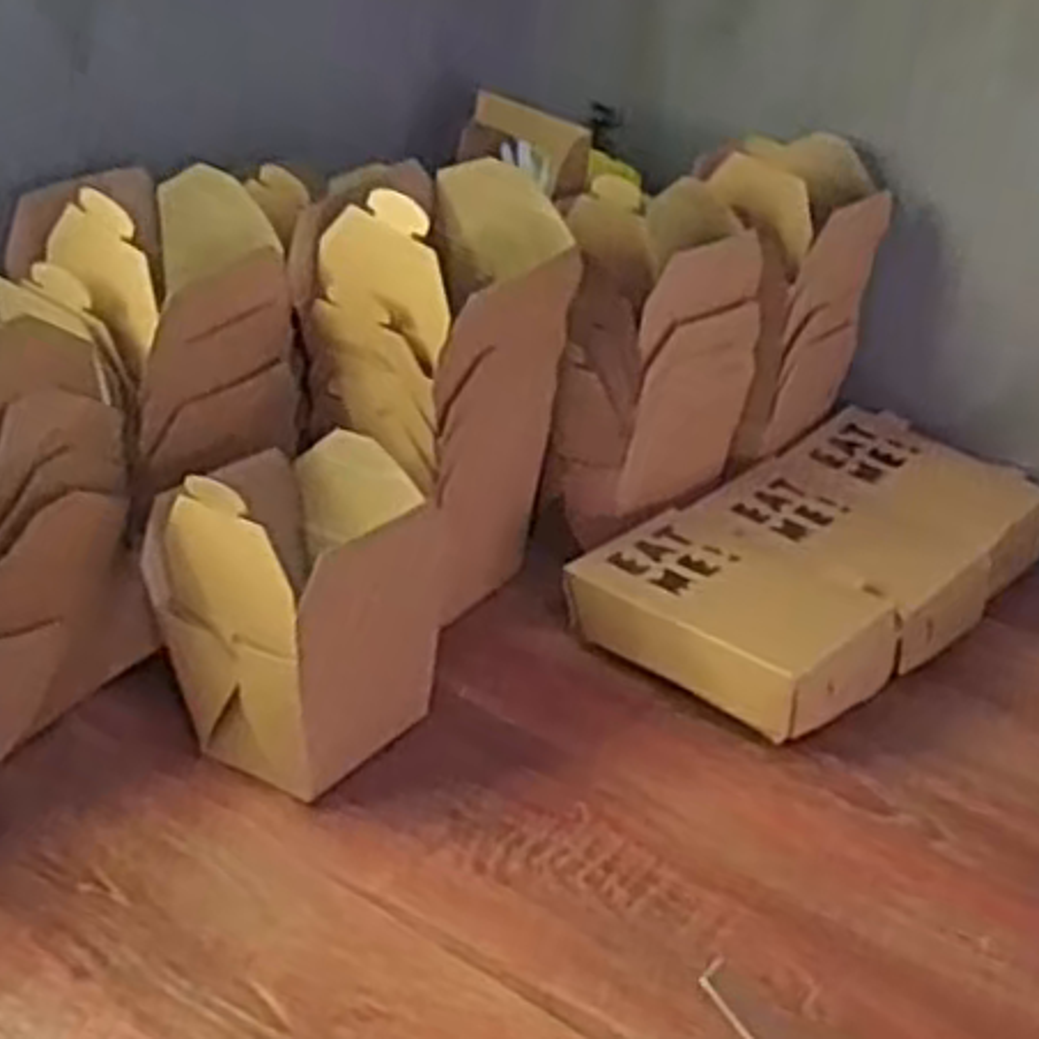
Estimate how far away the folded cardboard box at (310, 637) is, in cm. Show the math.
Opposite edges: (310, 448), (310, 801)
True size ≈ 15.9 cm
Size in the image = 801 - 448 = 353 px
Focal length ≈ 1360 px
Depth = focal length × true size / size in the image = 1360 × 15.9 / 353 = 61.3 cm
